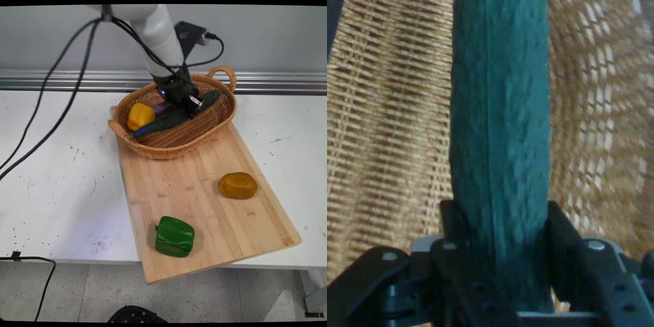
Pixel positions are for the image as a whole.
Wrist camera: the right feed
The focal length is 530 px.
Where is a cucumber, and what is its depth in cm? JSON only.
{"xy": [499, 108], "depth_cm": 15.6}
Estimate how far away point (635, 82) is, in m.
0.26
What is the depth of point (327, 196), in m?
0.29
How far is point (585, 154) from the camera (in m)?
0.28
